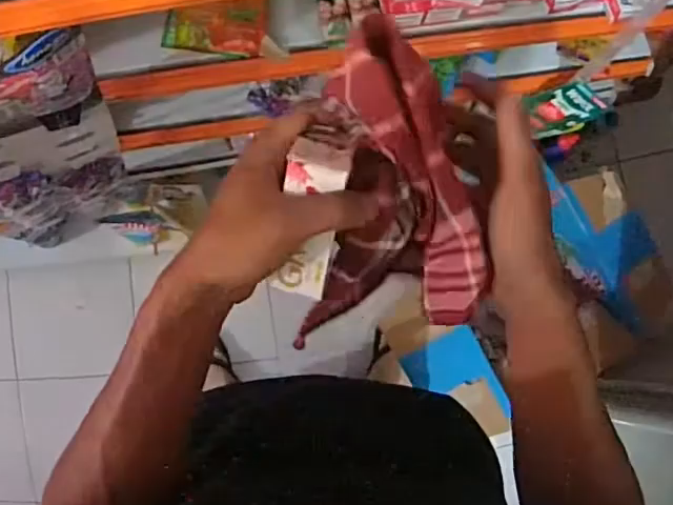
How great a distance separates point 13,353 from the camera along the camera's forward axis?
1353 millimetres

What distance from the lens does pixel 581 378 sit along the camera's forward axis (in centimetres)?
40.1

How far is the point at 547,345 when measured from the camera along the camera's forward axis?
1.286 feet

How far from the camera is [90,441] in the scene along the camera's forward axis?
1.279 feet

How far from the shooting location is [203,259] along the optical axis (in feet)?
1.218

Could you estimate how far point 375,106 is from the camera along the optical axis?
0.367 meters

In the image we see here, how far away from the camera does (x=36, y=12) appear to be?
477mm

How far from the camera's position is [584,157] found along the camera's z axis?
1446 millimetres

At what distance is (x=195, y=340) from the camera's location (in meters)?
0.397
